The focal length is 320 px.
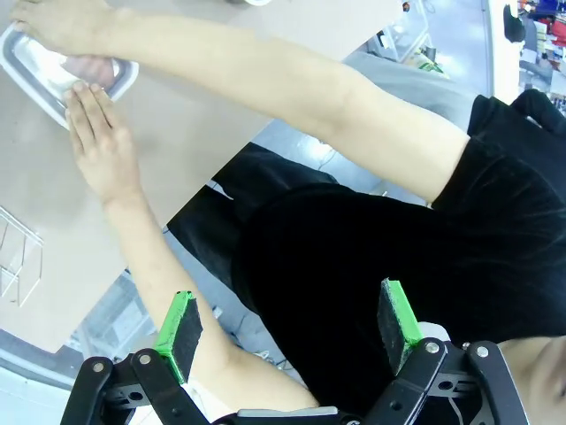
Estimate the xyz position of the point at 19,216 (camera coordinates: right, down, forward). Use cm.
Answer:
(-40.8, -0.4, 37.9)

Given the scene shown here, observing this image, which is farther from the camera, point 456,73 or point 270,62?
point 456,73

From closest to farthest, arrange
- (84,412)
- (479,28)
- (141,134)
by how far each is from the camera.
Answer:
(84,412) < (141,134) < (479,28)

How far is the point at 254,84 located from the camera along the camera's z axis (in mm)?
318

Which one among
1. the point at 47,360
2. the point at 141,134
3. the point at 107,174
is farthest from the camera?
the point at 47,360

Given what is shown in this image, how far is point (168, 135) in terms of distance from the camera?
0.499m

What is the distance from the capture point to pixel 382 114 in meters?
0.315

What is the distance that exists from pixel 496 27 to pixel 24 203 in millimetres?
2016

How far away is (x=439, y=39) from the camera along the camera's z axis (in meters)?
2.000

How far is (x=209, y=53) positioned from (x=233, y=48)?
1.03 inches

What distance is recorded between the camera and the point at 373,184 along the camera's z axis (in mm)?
2481

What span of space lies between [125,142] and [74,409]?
0.356 metres

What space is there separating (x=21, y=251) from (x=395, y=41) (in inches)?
86.46

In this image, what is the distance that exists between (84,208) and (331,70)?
421 mm

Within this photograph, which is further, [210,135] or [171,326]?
[210,135]

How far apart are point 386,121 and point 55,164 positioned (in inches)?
18.00

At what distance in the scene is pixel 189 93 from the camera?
48.9 cm

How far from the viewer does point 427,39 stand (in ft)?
6.404

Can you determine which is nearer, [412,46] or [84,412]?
[84,412]

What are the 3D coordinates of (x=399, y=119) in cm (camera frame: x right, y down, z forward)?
(12.3, -10.5, 31.6)

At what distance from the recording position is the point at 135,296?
1548 mm

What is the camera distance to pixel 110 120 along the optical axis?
0.354 meters

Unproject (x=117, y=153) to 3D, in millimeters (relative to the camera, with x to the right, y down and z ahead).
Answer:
(-204, -81, 355)
